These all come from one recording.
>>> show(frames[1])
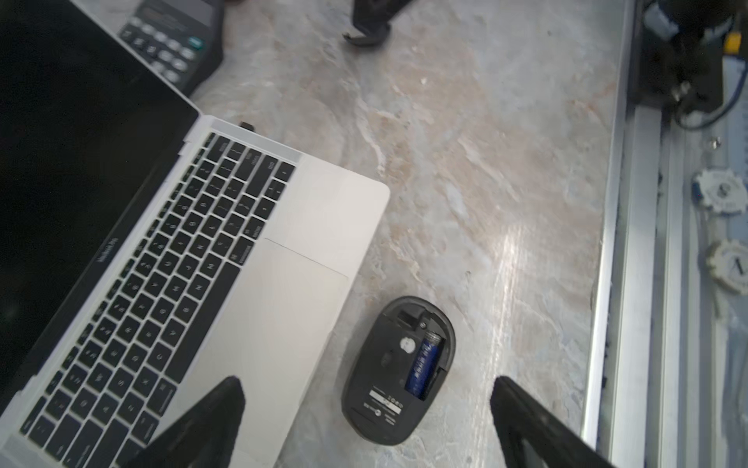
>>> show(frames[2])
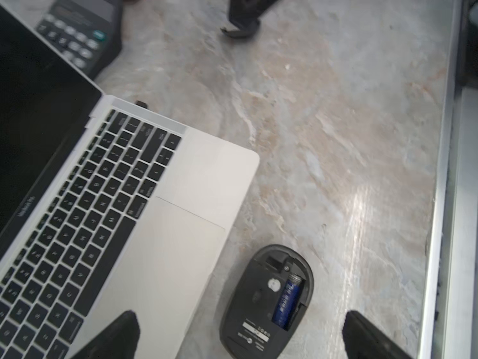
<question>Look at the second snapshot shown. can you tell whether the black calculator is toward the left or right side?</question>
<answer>left</answer>
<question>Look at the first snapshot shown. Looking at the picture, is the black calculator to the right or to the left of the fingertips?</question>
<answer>left</answer>
